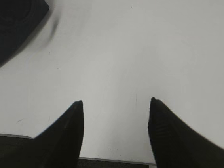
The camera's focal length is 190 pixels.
[INFO] the spot at (x=71, y=71) depth value: 405 millimetres
[INFO] the lunch bag @ (x=12, y=20) distance from lens: 364 millimetres
[INFO] the spot at (x=137, y=91) behind the spot at (x=67, y=147) (depth): 292 millimetres
[INFO] 3D distance between the table @ (x=110, y=157) and the spot at (x=136, y=137): 54 millimetres
